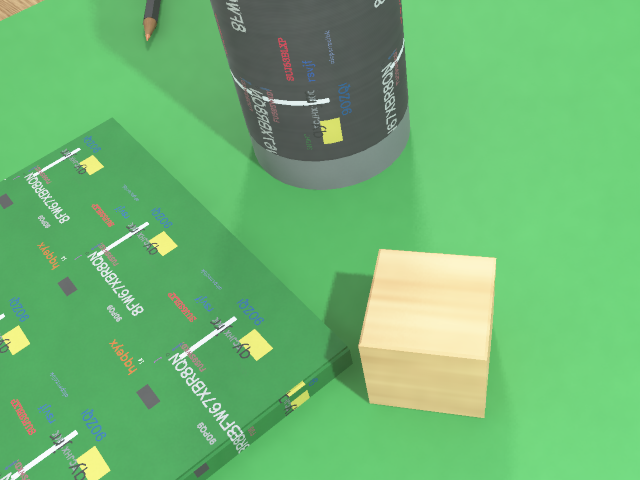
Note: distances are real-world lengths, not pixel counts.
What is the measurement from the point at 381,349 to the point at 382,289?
0.061ft

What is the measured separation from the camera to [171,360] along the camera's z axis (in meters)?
0.23

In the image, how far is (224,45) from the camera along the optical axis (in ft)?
0.83

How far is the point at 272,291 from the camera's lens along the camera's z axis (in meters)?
0.24

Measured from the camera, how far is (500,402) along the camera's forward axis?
0.21 metres

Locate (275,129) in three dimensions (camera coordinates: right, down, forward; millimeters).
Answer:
(-16, -39, 262)

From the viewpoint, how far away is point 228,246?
10.06 inches

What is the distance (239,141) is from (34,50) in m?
0.14

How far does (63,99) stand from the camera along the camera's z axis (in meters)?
0.34

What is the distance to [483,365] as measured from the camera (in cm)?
18.9

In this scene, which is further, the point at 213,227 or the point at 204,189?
the point at 204,189

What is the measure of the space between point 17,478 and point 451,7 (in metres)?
0.26

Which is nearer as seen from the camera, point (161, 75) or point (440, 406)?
point (440, 406)

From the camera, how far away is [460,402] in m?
0.21

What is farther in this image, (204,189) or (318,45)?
(204,189)

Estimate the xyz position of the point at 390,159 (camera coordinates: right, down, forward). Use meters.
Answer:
(0.027, -0.030, 0.280)

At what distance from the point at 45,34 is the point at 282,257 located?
0.675 ft
